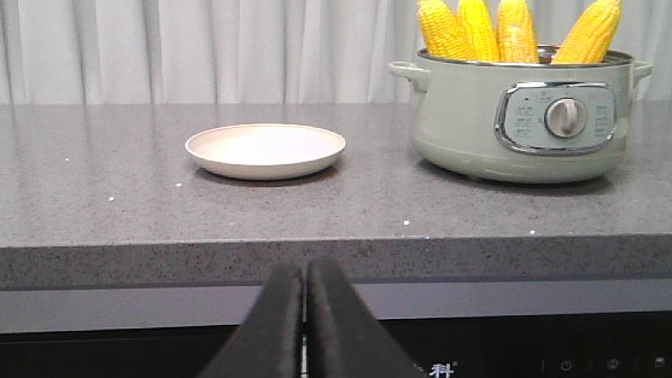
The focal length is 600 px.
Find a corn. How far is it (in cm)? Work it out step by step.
Pixel: (516, 23)
Endpoints: (498, 25), (532, 21)
Span in the image = √((532 − 498)² + (25 − 21)²) = 34 px
Actual span ≈ 4.2 cm
Distance from the camera = focal length × actual span / span in the image = 600 × 4.2 / 34 = 74.1 cm
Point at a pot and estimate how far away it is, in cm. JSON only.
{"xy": [524, 115], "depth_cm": 59.9}
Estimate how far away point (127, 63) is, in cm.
109.7
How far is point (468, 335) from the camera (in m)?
0.565
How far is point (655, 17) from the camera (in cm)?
112.0
